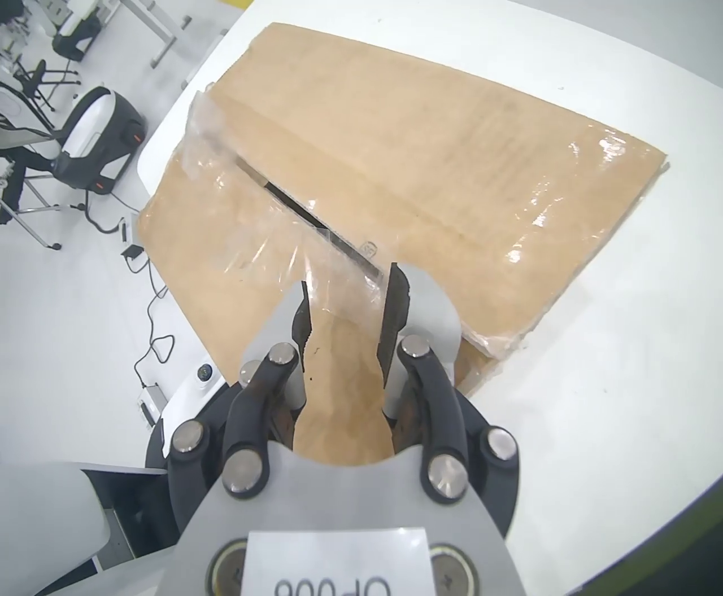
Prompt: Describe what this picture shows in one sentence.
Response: A two-fingered gripper is held over flat brown cardboard with clear plastic on it, lying on a white table in a room with chairs and cables on the floor.

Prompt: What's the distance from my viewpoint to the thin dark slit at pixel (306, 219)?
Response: Around 17.1 cm

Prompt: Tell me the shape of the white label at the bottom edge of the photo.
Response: The label looks rectangular.

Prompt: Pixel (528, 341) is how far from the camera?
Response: Around 24.7 cm

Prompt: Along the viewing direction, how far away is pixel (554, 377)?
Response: Around 23.3 cm

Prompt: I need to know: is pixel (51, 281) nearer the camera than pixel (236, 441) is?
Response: No

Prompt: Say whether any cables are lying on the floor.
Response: Yes, there are dark cables on the floor at the left.

